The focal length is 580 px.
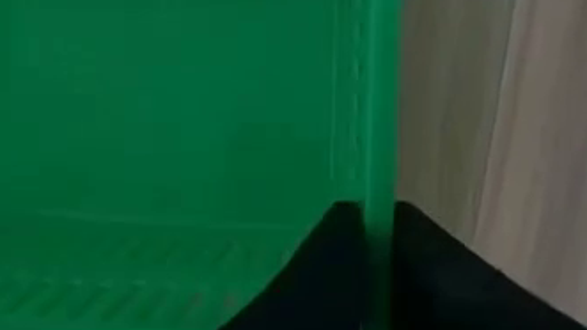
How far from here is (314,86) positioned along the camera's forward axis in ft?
0.675

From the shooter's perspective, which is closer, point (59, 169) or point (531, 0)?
point (59, 169)

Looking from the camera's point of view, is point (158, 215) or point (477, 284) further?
point (158, 215)

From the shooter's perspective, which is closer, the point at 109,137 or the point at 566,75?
the point at 109,137

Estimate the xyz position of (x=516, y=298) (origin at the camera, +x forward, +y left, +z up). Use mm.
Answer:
(69, -27, -16)

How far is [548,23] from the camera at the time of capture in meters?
0.268

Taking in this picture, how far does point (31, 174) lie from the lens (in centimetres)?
23.2

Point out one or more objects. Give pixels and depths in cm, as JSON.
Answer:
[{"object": "green basket", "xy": [110, 77], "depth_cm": 22.0}]

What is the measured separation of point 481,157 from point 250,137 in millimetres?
133

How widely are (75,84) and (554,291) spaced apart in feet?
0.802

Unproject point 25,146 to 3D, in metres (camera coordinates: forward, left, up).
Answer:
(0.231, 0.105, 0.008)

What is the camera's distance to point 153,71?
217 mm

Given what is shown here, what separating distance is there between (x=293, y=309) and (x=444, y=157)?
0.237 metres

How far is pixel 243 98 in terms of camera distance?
21.2 centimetres

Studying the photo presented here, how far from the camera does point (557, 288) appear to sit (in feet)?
0.938

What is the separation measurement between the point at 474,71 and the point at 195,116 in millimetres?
144

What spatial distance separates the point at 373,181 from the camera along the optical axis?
0.097 metres

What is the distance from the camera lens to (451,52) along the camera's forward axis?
28.1 cm
